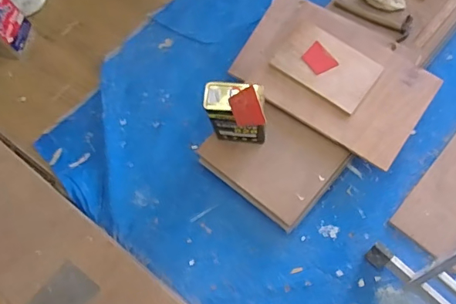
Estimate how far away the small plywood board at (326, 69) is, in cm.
152.8
